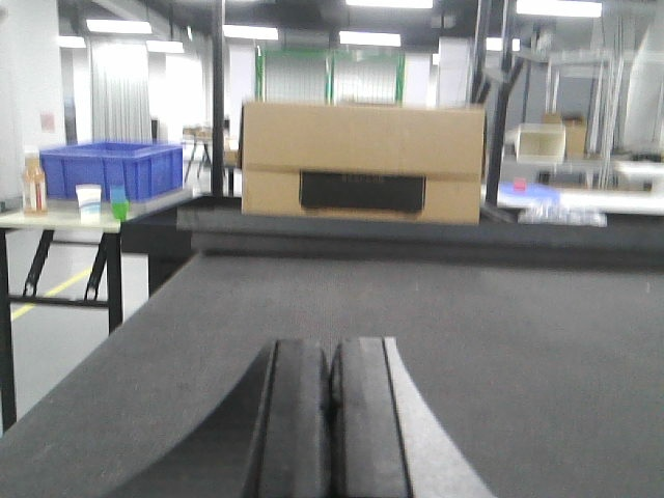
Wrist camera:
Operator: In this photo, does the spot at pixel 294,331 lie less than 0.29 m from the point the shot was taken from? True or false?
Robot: false
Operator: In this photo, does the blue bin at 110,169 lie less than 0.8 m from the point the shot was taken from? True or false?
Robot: false
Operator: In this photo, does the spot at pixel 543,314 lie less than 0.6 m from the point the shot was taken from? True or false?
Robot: false
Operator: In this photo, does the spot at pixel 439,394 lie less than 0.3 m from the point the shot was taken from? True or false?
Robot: false
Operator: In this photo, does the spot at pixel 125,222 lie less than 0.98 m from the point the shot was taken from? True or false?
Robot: false
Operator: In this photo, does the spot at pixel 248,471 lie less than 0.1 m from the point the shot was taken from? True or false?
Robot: true
